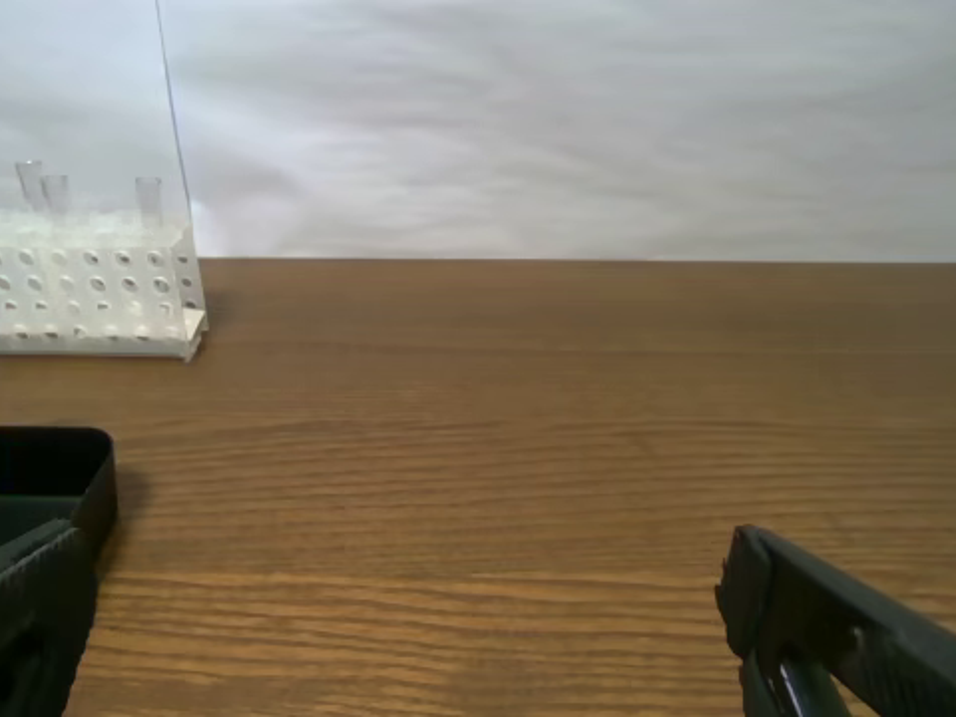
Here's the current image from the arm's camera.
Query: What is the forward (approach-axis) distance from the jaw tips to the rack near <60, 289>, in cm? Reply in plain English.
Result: Counting only the direction the gripper points, the rack near <60, 289> is ahead of the jaw tips by 35.0 cm.
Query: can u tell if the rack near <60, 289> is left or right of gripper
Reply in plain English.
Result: In the photo, the rack near <60, 289> is found to the left of the gripper.
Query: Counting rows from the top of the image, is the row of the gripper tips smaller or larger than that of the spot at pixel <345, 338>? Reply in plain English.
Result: The row number is larger for the gripper tips.
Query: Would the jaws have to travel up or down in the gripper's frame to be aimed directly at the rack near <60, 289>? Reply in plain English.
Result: To aim directly at the rack near <60, 289>, the end effector must shift, in its own frame, down.
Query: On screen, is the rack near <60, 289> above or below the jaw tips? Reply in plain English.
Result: The rack near <60, 289> appears above the jaw tips in the shot.
